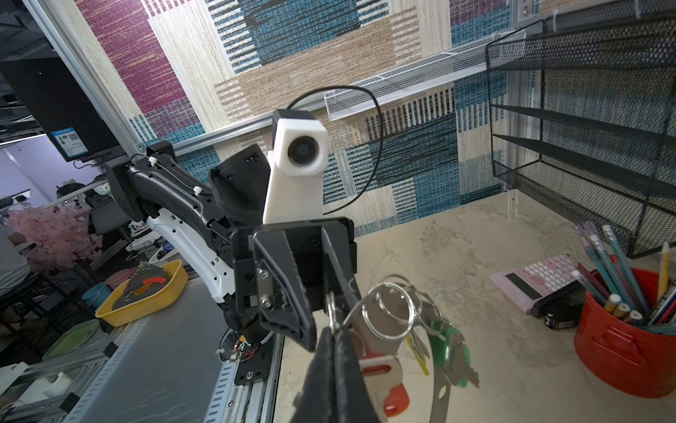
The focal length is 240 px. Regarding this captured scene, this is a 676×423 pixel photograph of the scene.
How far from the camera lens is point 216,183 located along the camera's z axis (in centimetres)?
24.2

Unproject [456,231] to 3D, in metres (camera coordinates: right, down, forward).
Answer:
(0.321, 0.057, 0.626)

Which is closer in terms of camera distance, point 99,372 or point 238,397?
point 238,397

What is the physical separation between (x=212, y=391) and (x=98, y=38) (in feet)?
2.576

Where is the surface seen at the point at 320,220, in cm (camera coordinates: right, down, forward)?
(-1.2, 1.0, 20.8)

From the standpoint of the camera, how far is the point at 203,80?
601 mm

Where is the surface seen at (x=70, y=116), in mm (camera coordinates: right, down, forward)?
(-724, -236, 649)

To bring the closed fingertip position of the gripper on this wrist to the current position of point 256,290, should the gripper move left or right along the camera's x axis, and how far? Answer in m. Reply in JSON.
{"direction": "left", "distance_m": 0.055}

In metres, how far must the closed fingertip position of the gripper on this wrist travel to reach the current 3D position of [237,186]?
0.191

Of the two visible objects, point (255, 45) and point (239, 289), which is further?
point (255, 45)

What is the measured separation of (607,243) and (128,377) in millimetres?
958

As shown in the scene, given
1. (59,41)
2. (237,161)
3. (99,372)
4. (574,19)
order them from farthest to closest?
(99,372) → (59,41) → (574,19) → (237,161)

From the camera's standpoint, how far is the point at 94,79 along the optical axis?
58.4cm

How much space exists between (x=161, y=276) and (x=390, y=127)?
872 millimetres

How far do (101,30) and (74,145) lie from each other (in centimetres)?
31.4

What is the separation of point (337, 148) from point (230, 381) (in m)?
0.577

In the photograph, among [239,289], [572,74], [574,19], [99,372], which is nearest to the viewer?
[239,289]

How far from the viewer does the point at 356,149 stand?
2.272ft

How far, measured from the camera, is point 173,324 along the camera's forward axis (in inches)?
26.63

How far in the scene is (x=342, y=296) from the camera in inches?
6.66

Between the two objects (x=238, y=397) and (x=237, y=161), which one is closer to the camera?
(x=237, y=161)

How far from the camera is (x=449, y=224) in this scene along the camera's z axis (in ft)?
2.163

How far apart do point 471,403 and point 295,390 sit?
0.943 ft

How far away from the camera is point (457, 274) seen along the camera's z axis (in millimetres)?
519

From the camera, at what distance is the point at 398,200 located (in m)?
0.770

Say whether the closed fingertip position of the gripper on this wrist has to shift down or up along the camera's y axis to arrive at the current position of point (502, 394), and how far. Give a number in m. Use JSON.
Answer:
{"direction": "down", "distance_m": 0.194}

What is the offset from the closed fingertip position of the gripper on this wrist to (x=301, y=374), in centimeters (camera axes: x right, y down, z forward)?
(-6.2, 24.4, 35.7)
